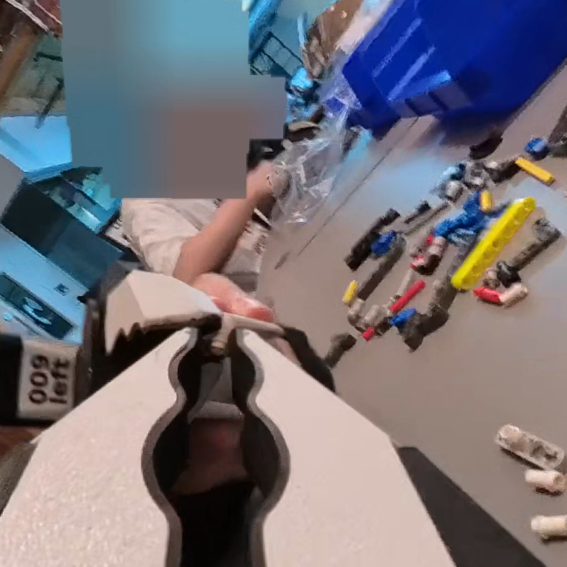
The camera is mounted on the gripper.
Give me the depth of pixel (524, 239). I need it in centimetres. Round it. Approx. 30 centimetres
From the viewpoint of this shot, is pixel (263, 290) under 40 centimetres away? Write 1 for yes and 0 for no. 0
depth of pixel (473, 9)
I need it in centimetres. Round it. Approx. 43 centimetres
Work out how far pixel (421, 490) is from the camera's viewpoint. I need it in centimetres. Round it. Approx. 8 centimetres
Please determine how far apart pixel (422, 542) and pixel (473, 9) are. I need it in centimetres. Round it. Approx. 42 centimetres
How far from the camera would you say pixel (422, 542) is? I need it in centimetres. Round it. Approx. 8 centimetres
